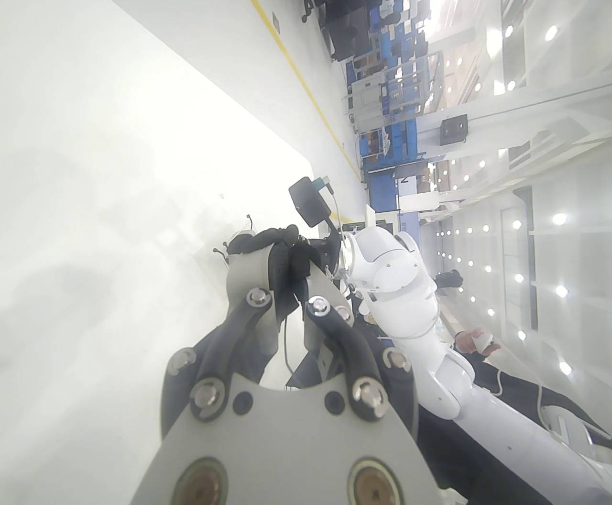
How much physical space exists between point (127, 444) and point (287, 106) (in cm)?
265.9

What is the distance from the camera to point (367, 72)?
440.6 cm

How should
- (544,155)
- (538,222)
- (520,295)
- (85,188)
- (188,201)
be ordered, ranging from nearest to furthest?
1. (85,188)
2. (188,201)
3. (544,155)
4. (538,222)
5. (520,295)

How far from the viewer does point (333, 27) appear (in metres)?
3.32

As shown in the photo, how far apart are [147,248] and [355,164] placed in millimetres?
5468

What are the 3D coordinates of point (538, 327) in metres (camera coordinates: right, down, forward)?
(4.787, 1.506, 4.176)

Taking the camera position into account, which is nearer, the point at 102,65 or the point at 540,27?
the point at 102,65

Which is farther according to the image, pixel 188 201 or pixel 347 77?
pixel 347 77

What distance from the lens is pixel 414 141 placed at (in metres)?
4.68

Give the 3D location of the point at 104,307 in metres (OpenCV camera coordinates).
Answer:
(-0.180, 0.054, 0.202)

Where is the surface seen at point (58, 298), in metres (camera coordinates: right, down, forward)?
(-0.193, 0.039, 0.175)

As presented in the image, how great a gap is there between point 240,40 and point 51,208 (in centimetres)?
210.3

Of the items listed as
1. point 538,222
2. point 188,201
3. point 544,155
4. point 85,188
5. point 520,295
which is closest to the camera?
point 85,188

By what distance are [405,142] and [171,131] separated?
572.9 centimetres

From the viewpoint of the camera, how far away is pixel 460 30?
420.5cm

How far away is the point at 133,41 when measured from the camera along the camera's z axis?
244 millimetres

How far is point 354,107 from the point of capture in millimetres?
4616

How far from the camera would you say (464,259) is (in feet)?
19.08

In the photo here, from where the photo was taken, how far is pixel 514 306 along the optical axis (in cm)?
475.6

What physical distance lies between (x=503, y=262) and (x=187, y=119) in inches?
270.43

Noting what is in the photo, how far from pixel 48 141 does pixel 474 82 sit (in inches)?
263.88

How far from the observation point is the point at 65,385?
0.17m

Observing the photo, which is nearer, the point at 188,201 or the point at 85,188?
the point at 85,188
